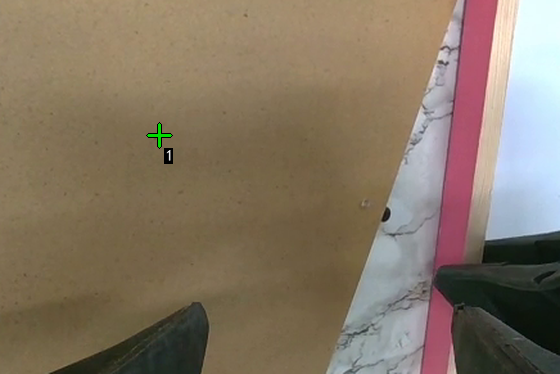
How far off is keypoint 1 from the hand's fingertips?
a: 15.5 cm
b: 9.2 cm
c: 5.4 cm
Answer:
b
